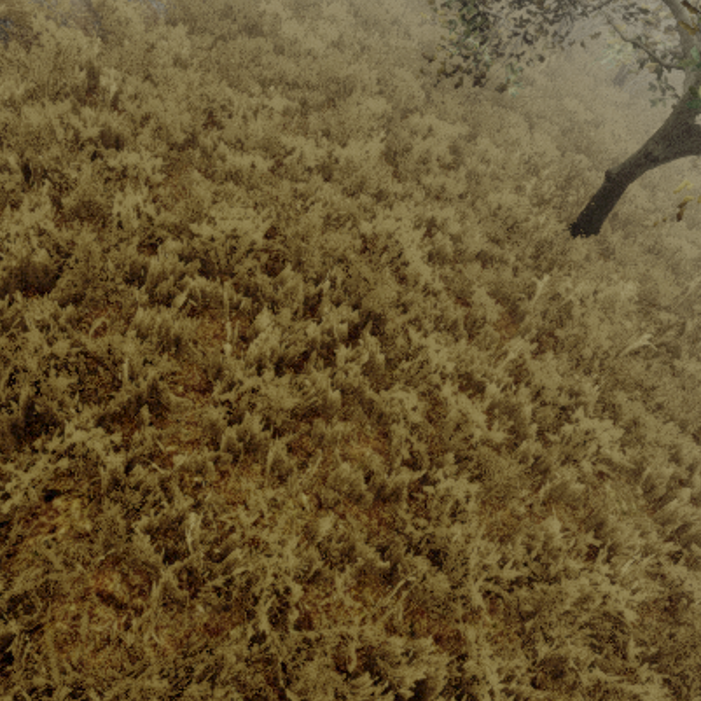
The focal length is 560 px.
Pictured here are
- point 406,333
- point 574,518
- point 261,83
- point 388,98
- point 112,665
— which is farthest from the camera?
point 388,98

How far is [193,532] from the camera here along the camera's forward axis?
12.1 ft

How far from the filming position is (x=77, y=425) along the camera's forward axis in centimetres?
359

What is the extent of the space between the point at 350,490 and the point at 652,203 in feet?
25.9

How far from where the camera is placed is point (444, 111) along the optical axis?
8.13 metres

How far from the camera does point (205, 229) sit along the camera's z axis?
4.60m

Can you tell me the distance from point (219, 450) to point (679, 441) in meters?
4.25

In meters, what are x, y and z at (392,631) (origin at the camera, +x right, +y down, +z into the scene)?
(0.30, 1.75, 3.85)

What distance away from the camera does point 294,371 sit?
15.9 feet

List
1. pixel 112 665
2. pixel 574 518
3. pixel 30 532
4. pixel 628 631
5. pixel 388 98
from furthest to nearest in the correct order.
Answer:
pixel 388 98 → pixel 574 518 → pixel 628 631 → pixel 30 532 → pixel 112 665

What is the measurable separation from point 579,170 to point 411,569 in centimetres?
768

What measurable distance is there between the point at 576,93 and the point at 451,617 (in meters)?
10.5

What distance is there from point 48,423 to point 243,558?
158cm

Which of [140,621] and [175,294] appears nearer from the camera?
[140,621]

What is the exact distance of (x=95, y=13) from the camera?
6934mm

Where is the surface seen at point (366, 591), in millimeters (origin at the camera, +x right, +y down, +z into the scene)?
(135, 1544, 3951)

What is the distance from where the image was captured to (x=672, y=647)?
396cm

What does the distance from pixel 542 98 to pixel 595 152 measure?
196 centimetres

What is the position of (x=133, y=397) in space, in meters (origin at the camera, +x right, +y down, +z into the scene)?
(-1.44, 0.28, 4.07)

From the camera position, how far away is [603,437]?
15.4ft

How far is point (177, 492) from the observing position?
3754 millimetres

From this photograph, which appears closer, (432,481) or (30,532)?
(30,532)
